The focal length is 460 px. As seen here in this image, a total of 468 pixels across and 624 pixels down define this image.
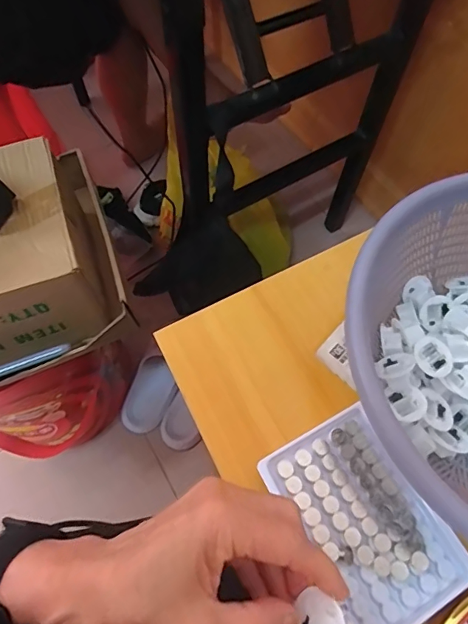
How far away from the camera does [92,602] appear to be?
9.30 inches

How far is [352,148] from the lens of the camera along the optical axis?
2.609 feet

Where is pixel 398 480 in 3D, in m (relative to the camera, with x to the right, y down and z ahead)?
(0.119, 0.119, 0.352)

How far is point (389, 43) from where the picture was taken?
0.609 meters

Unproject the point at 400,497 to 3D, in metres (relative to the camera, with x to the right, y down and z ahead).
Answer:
(0.117, 0.126, 0.342)

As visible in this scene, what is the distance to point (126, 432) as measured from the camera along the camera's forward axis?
877mm

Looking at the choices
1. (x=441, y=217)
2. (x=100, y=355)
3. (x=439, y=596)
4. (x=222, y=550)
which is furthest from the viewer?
(x=100, y=355)

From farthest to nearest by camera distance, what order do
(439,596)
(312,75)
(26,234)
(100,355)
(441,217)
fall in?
(100,355) → (312,75) → (26,234) → (441,217) → (439,596)

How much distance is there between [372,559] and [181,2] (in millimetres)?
477

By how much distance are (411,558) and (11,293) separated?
397 millimetres

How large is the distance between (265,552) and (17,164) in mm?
481

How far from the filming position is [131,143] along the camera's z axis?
109.5cm

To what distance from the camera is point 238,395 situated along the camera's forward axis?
40.3 cm

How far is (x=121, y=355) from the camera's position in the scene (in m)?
0.849

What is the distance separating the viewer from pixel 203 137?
589 mm

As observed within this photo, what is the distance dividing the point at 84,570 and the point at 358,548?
17.9 centimetres

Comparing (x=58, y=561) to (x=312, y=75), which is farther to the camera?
(x=312, y=75)

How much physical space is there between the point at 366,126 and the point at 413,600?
0.678 m

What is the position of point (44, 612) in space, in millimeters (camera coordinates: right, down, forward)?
(-89, 139, 239)

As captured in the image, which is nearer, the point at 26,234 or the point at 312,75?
the point at 26,234

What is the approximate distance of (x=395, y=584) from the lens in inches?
12.75

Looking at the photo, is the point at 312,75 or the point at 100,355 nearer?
the point at 312,75
